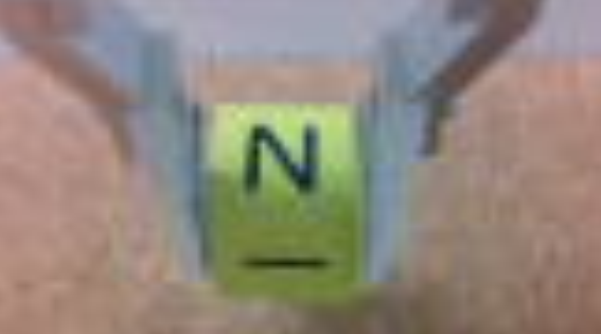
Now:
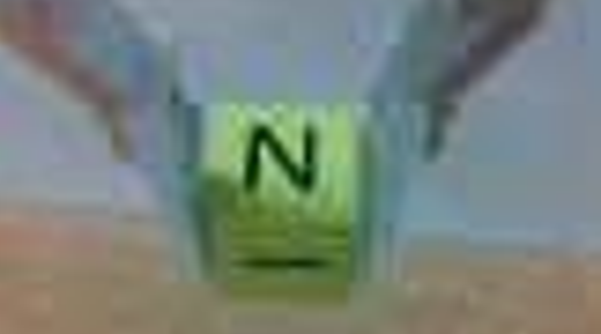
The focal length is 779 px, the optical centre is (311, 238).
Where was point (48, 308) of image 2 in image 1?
out of view
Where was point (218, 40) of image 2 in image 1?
out of view
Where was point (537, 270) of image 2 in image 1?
[297, 80]
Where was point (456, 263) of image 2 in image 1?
[206, 81]
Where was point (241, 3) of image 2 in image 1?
out of view
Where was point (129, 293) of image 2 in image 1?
out of view
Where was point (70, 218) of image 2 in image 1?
out of view
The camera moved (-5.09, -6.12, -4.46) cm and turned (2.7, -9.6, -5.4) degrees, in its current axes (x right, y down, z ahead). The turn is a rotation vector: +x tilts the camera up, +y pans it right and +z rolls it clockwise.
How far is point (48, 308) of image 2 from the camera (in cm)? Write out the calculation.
In image 1: out of view, so can't triangulate
Depth ≈ 37.1 cm
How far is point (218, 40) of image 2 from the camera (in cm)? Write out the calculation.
In image 1: out of view, so can't triangulate
Depth ≈ 33.5 cm
